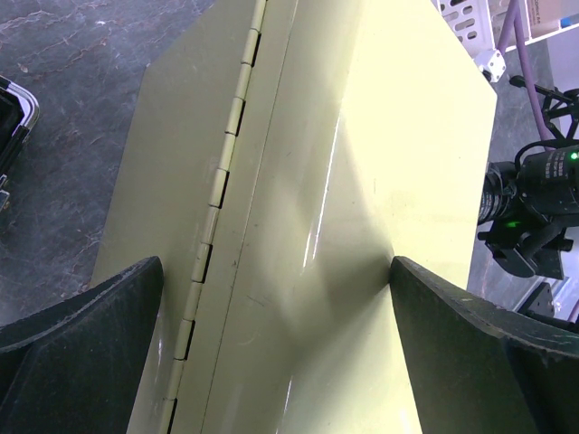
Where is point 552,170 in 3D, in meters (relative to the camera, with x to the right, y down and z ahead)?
(0.221, -0.039, 0.332)

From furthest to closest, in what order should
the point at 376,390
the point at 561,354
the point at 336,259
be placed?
the point at 376,390, the point at 336,259, the point at 561,354

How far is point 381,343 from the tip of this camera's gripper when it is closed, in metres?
0.050

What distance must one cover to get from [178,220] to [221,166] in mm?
33

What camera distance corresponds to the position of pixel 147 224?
0.180 metres

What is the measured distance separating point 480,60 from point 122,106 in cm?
32.8

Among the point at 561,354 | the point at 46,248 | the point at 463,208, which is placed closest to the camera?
the point at 561,354

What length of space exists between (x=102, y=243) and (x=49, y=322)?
187 mm

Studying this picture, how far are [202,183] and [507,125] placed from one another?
1.926ft

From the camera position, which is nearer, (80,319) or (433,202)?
(80,319)

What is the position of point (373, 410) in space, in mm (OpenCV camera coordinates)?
(32, 74, 149)

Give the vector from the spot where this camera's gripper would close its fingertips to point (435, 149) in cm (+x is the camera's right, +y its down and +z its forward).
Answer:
(6.8, -4.8, 1.9)

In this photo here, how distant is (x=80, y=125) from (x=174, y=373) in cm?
20.1

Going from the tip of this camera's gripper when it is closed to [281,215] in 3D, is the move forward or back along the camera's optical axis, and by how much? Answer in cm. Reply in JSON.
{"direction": "back", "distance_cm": 3.1}

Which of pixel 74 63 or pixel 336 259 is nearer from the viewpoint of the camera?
pixel 336 259

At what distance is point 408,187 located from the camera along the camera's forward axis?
0.510ft

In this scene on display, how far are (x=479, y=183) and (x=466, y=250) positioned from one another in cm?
3.6

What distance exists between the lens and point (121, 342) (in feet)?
0.355

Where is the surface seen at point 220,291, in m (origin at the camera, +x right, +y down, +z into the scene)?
(-0.021, 0.023, 0.120)

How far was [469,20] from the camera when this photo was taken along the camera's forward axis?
0.389m

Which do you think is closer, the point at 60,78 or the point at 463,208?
the point at 463,208

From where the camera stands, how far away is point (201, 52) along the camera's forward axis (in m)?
0.172

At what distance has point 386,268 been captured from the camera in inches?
5.85

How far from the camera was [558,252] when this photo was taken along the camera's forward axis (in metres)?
0.379

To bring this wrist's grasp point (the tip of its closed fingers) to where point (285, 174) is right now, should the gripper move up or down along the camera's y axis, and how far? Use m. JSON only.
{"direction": "up", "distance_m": 0.032}

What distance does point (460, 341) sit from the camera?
93 millimetres

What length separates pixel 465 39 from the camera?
39.5cm
